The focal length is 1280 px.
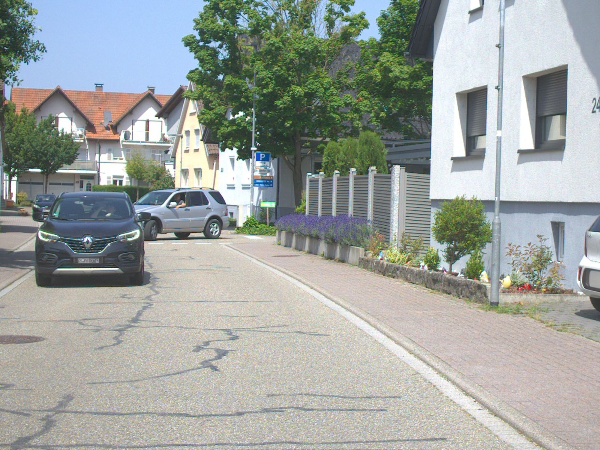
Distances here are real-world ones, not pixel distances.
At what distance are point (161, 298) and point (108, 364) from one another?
23.3 ft

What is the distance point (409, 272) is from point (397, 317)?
23.1ft

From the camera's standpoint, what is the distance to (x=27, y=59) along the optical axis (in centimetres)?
2597

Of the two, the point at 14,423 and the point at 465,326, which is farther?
the point at 465,326

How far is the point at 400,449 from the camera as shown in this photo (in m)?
7.82

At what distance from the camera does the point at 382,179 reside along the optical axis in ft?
94.4

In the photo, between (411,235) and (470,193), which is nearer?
(470,193)

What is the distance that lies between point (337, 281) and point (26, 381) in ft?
38.2

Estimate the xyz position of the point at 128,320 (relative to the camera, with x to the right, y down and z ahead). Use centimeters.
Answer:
(-202, 111, 1517)

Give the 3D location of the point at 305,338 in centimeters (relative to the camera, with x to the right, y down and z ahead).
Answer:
(5, 118, 1353)

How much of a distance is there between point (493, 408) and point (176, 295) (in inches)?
410

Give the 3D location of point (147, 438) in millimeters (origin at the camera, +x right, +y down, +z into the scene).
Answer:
(-959, 1337, 8117)

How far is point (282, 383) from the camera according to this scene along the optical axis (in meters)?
10.4

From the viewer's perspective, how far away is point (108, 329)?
14.2 meters

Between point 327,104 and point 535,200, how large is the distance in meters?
32.1

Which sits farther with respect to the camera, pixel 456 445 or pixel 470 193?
pixel 470 193

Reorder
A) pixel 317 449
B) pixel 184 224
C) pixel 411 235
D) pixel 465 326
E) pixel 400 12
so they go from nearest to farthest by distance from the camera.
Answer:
pixel 317 449 < pixel 465 326 < pixel 411 235 < pixel 184 224 < pixel 400 12

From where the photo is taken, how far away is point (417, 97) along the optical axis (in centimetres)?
5339

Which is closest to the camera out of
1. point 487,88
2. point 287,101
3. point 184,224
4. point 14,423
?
point 14,423

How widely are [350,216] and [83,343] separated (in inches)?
663

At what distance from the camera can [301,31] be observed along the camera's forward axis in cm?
4981

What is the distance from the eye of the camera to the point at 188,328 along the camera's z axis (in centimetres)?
1429

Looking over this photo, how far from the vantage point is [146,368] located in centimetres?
1118
